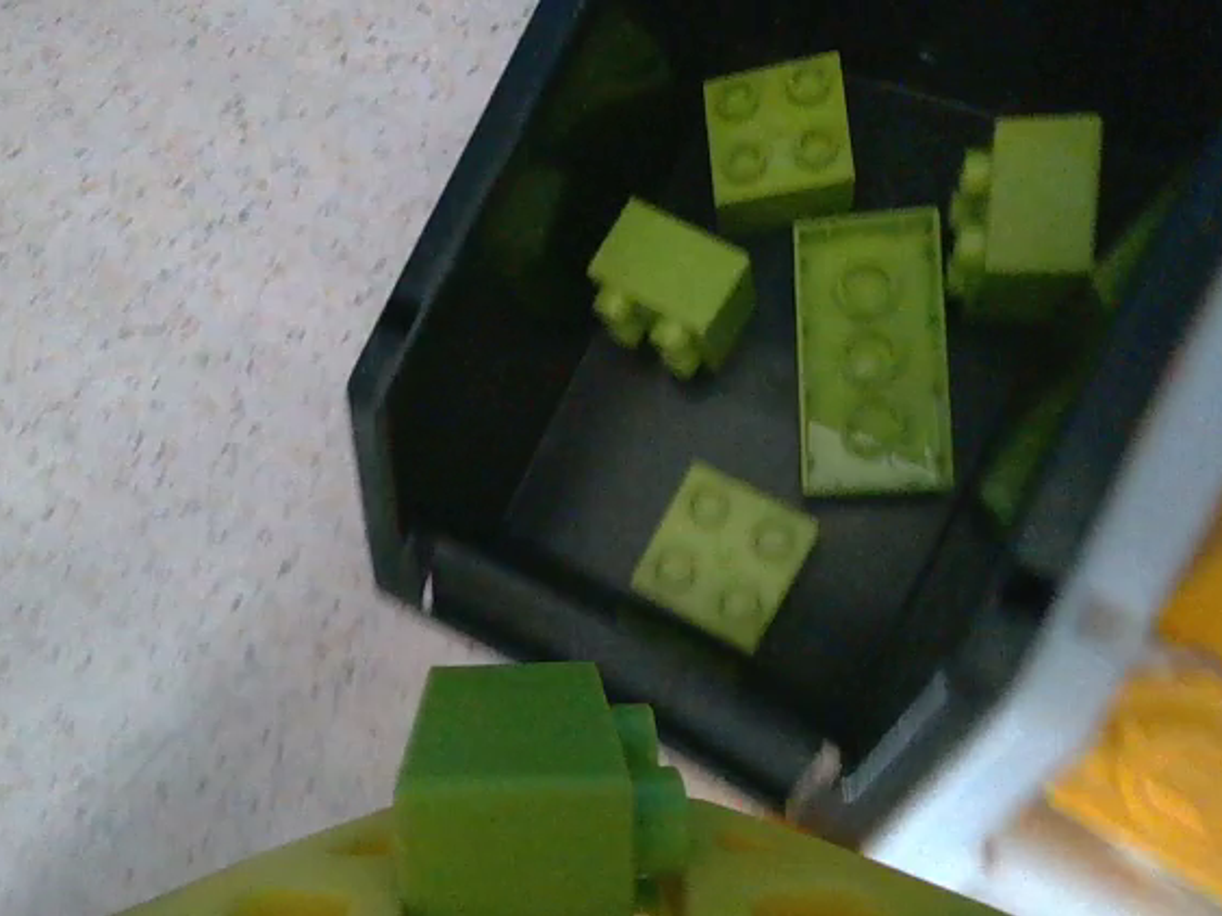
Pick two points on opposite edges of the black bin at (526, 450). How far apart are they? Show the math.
Real size ≈ 11.9 cm
Edge pixels: (473, 137), (1116, 464)
Size in pixels = sqrt((1116 - 473)^2 + (464 - 137)^2) = 721 px
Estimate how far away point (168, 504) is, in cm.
26.2
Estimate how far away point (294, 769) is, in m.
0.24
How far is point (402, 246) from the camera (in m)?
0.25
